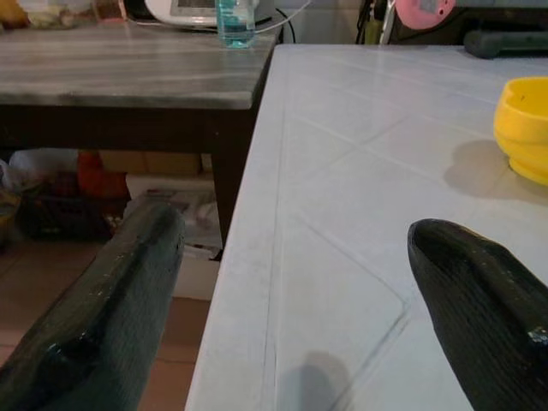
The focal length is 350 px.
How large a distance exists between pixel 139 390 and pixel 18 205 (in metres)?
1.353

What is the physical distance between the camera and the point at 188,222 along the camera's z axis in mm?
916

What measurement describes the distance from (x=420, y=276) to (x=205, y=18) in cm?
75.1

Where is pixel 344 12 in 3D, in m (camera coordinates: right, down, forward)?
(0.199, -0.551, 0.987)

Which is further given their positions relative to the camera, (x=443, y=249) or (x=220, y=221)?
(x=220, y=221)

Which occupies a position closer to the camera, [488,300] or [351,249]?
[488,300]

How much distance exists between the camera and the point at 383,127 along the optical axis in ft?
1.058

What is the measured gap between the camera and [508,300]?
64 millimetres

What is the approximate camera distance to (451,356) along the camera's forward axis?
0.262ft

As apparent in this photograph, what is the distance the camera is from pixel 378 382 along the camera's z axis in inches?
4.98

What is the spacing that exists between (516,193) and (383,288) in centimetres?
13.9

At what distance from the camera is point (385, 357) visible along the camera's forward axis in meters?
0.135

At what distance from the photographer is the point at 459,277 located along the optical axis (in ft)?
0.254

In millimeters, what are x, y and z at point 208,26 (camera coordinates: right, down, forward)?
(-139, -370, 718)

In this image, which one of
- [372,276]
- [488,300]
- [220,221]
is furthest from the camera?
[220,221]

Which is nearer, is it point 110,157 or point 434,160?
point 434,160

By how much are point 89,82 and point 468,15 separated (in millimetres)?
672

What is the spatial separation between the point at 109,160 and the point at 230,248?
3.332ft

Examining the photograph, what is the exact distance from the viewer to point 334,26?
101.5cm

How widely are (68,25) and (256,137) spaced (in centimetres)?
72.9

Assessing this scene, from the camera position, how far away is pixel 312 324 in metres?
0.147

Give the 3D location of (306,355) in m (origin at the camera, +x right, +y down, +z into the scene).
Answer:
(0.012, 0.059, 0.136)

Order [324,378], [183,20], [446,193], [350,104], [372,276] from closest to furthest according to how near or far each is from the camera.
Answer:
[324,378]
[372,276]
[446,193]
[350,104]
[183,20]
